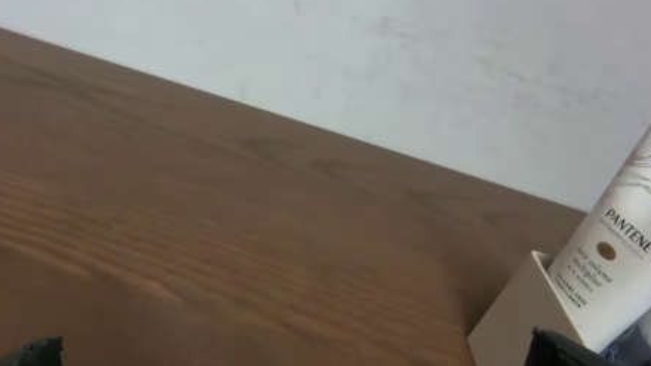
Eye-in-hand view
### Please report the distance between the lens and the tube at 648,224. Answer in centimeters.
26.9

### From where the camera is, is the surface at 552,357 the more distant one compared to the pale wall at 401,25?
no

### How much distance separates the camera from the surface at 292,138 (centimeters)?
57.5

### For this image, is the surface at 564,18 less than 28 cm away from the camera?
no

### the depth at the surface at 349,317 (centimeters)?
35.6

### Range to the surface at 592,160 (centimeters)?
64.4

